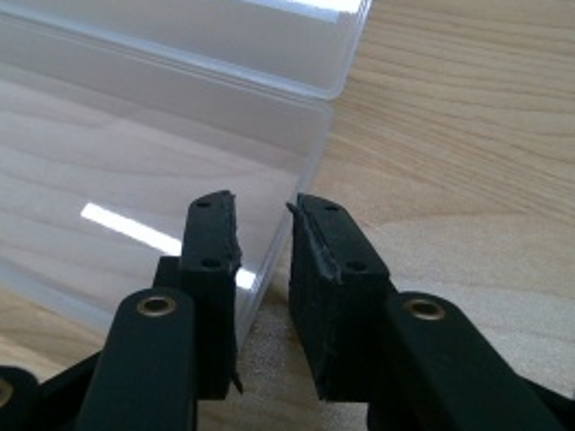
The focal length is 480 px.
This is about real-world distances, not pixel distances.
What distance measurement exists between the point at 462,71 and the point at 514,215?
5.4 cm

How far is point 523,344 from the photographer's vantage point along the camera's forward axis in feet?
0.379

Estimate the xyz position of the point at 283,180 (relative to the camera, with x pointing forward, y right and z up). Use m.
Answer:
(0.133, -0.002, 0.010)

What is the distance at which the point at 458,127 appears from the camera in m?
0.148

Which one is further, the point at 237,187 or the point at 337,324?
the point at 237,187

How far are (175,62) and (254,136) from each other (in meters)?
0.030

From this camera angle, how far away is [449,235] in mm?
129

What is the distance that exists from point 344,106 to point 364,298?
8.9 cm

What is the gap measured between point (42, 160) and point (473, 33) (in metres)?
0.147

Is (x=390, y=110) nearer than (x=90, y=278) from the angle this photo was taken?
No

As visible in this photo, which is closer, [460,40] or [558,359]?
[558,359]

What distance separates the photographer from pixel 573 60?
16.7 cm

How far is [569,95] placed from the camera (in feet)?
0.519

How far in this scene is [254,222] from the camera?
0.117m

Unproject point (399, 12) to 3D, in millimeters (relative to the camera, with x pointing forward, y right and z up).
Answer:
(174, 39, 72)

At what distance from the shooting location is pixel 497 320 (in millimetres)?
118

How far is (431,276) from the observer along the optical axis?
0.401ft

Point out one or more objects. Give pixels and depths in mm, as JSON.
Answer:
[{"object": "box", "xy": [33, 154], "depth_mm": 131}]
